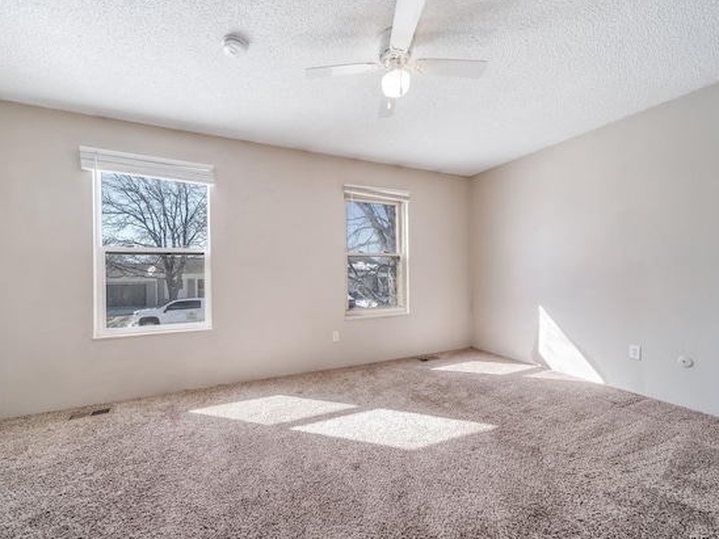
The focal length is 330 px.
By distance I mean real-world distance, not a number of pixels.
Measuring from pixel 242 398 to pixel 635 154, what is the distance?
403 cm

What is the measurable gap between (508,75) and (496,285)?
2.59 m

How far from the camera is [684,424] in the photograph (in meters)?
2.31

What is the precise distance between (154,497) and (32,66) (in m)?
2.71

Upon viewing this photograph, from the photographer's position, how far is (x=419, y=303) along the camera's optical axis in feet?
13.8

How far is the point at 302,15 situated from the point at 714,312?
343 centimetres

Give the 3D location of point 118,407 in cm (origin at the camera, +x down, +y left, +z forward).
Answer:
(113, 197, 261)

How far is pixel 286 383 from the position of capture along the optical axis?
316 cm

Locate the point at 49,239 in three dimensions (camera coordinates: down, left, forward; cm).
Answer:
(-24, 248, 255)

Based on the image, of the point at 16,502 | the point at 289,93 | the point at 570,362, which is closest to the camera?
the point at 16,502

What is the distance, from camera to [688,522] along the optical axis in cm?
141

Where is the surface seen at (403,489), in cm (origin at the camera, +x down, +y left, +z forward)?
(111, -22, 162)

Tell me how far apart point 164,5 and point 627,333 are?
410 cm

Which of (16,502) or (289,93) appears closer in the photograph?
(16,502)

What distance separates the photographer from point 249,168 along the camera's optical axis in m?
3.29

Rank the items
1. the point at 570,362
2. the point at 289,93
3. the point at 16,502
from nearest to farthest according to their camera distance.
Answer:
the point at 16,502 → the point at 289,93 → the point at 570,362

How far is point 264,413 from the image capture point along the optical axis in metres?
2.50

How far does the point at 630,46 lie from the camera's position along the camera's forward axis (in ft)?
6.56

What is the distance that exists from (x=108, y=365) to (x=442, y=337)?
3660 millimetres

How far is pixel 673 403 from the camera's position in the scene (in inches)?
104

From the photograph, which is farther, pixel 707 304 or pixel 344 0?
pixel 707 304

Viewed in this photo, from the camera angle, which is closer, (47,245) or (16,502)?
(16,502)

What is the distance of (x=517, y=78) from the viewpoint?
2.31 meters
